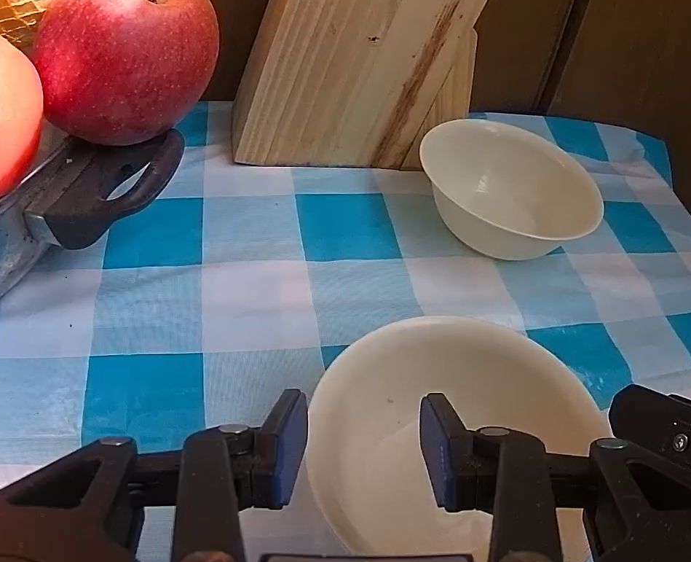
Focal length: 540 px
If you measured straight from pixel (390, 146) to pixel (326, 536) with a ruler, what would you get?
Answer:
around 9.7 inches
Under 6 inches from the camera, pixel (270, 298)? (Y/N)
Answer:
N
What depth would a depth sensor at the camera report for pixel (326, 536)?
Answer:
around 7.4 inches
What distance is pixel (374, 31) from the camera at?
Answer:
around 11.3 inches
